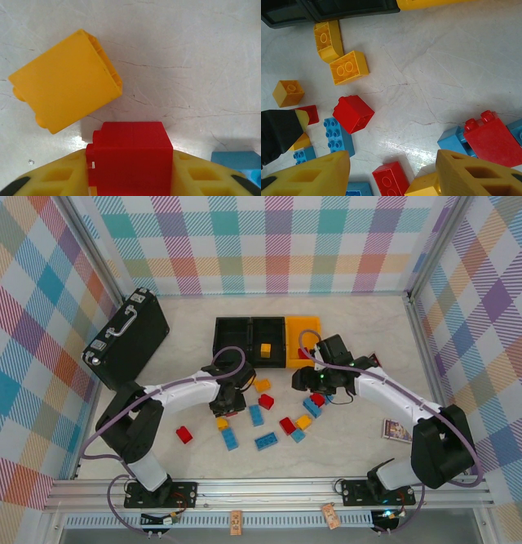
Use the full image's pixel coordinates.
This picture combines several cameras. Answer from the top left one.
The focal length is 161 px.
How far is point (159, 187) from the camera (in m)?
0.081
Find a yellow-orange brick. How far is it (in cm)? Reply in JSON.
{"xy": [65, 86], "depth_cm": 6.8}
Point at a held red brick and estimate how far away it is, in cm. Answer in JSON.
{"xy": [130, 159], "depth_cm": 7.7}
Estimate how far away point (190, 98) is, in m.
0.104
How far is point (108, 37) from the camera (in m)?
0.093
